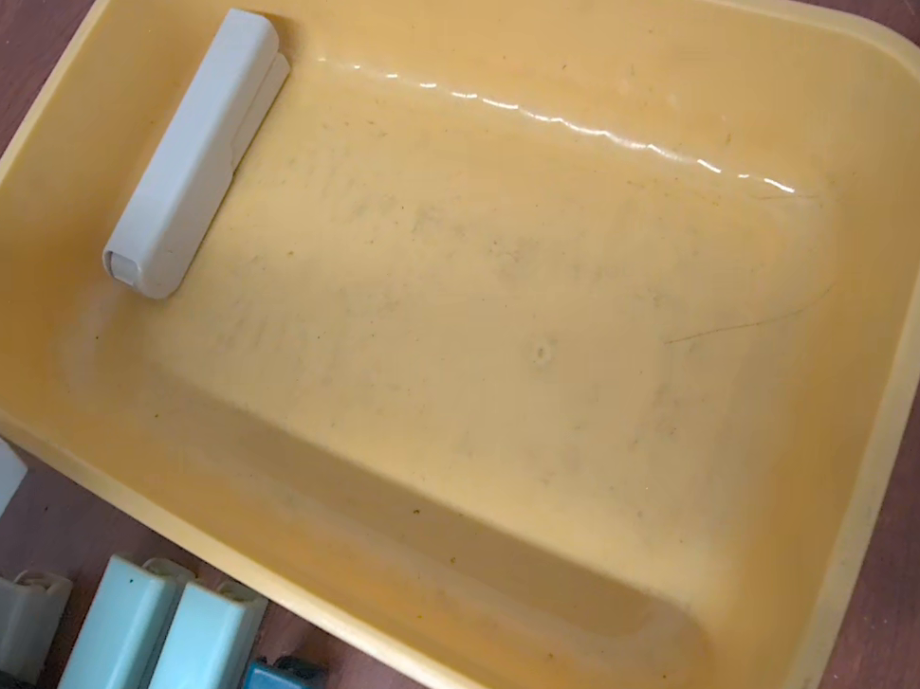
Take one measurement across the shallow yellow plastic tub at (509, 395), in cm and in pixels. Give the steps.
Actual span ~ 35.6 cm
Edges: (54, 71), (889, 470)
Apparent span = sqrt((889 - 54)**2 + (470 - 71)**2) = 925 px
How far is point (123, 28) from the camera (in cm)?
30.7
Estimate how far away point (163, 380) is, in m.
0.31
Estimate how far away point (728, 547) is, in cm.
24.6
